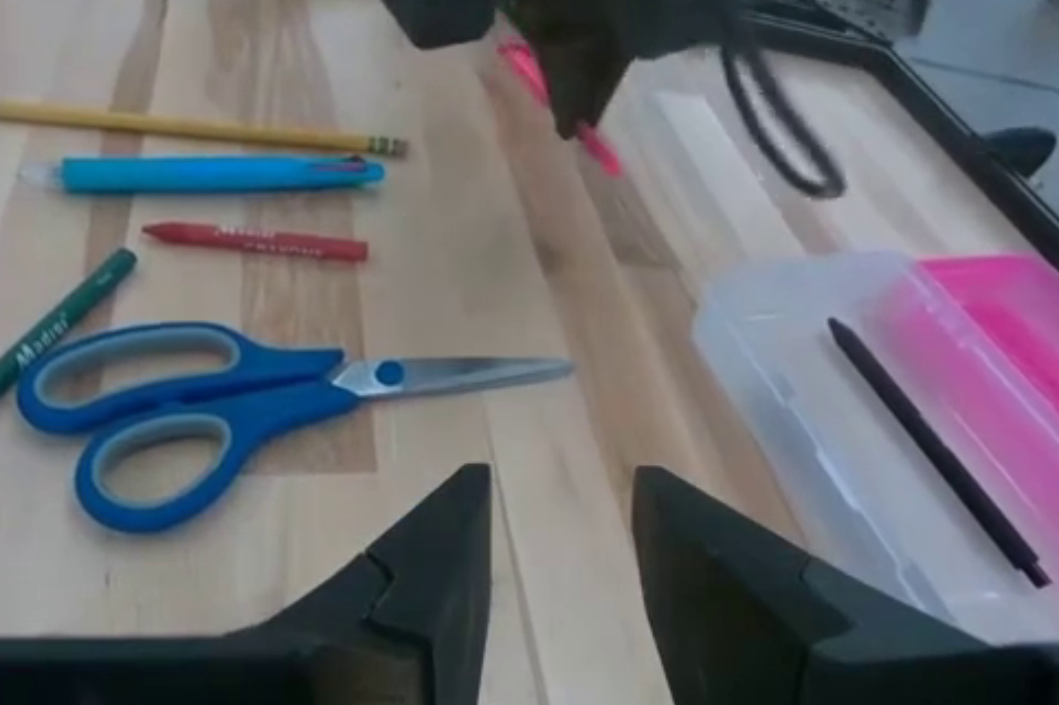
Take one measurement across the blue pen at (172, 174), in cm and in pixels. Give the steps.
Actual span ≈ 14.8 cm
Opposite edges: (23, 174), (383, 174)
Apparent span = 383 − 23 = 360 px
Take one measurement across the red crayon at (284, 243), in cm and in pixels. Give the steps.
Actual span ≈ 9.0 cm
Opposite edges: (141, 229), (369, 252)
Apparent span = √((369 − 141)² + (252 − 229)²) = 229 px
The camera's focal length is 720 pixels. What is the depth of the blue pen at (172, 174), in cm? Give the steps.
Depth = focal length × actual span ÷ apparent span = 720 × 14.8 ÷ 360 = 29.6 cm
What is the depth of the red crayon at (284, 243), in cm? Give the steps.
Depth = focal length × actual span ÷ apparent span = 720 × 9.0 ÷ 229 = 28.3 cm
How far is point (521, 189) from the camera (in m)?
0.376
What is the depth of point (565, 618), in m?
0.231
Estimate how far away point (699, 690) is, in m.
0.080
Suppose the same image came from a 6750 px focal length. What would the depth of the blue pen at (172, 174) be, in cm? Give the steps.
Depth = focal length × actual span ÷ apparent span = 6750 × 14.8 ÷ 360 = 277.5 cm
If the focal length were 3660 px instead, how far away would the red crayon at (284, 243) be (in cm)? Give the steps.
Depth = focal length × actual span ÷ apparent span = 3660 × 9.0 ÷ 229 = 143.8 cm
